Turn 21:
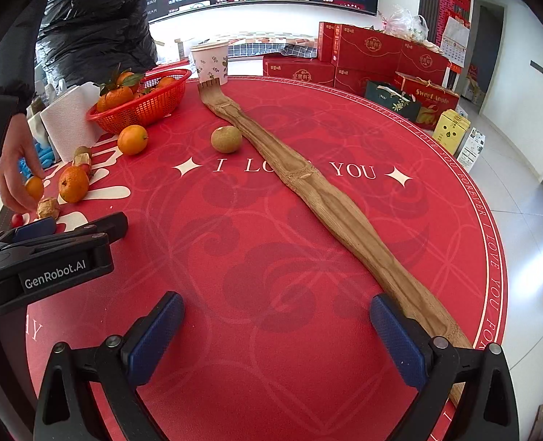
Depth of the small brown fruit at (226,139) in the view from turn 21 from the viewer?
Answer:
180 mm.
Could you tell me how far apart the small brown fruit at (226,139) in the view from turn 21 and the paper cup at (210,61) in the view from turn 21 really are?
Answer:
243 mm.
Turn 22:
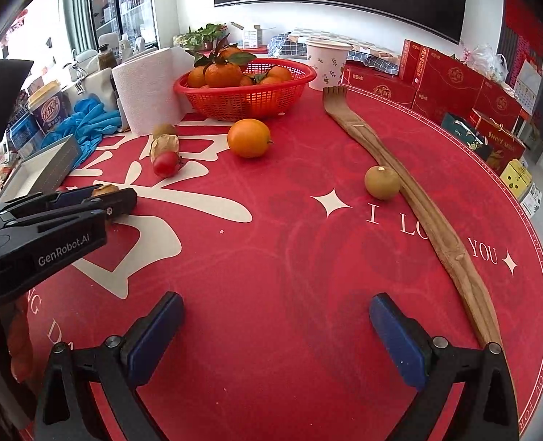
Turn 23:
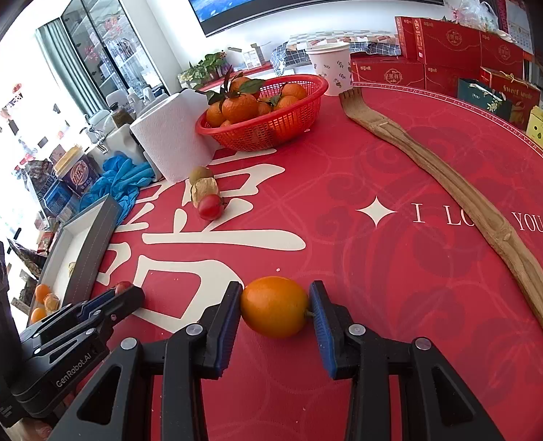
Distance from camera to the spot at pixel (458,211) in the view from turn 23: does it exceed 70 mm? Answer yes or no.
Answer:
Yes.
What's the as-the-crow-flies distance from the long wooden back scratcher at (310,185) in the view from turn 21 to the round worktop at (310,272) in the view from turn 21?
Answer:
64 mm.
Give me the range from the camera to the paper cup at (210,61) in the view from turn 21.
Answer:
299 mm.
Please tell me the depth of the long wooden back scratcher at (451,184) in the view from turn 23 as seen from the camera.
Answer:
129 mm.
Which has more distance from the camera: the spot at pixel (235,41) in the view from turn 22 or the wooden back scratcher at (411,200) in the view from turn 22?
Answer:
The spot at pixel (235,41) in the view from turn 22.
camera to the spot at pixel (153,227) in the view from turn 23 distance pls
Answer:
228 mm.
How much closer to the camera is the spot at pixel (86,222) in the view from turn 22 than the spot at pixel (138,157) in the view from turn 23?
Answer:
230 mm.
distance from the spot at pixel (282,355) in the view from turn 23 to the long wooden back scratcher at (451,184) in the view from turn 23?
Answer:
169 mm.
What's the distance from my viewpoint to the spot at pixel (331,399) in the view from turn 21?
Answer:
79 mm.
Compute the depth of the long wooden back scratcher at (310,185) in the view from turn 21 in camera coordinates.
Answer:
156 mm.
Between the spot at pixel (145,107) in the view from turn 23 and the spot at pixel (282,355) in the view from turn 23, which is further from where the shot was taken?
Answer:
The spot at pixel (145,107) in the view from turn 23.
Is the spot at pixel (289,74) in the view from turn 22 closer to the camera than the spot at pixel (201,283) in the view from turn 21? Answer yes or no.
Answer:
No.
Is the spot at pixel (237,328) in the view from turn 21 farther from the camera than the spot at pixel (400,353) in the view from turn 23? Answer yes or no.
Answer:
Yes.
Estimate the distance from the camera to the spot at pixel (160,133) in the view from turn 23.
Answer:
222 mm.
